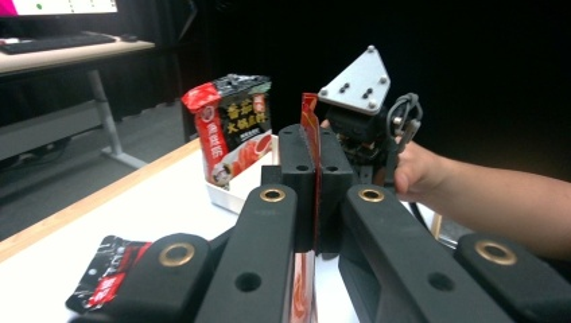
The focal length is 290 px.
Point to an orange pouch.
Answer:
(310, 133)

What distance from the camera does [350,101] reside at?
250 millimetres

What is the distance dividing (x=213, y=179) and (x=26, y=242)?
29.5cm

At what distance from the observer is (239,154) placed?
0.501 meters

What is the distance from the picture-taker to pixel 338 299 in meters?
0.367

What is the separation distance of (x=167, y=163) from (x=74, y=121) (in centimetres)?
136.5

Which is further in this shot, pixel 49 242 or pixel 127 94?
pixel 127 94

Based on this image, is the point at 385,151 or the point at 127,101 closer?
the point at 385,151

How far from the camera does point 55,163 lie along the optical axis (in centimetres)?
182.4

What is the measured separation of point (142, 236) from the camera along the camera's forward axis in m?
0.450

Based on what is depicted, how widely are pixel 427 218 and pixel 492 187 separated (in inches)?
6.65

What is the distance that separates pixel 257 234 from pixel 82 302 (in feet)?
1.270

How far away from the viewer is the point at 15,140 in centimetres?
142.6

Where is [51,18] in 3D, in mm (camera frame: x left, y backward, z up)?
(1267, -1574, 780)

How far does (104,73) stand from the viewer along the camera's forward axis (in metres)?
2.137

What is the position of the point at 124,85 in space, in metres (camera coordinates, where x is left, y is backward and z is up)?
(1.271, -2.296, 0.604)

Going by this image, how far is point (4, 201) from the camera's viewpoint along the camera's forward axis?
1504 mm

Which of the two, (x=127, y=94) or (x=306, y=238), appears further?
(x=127, y=94)
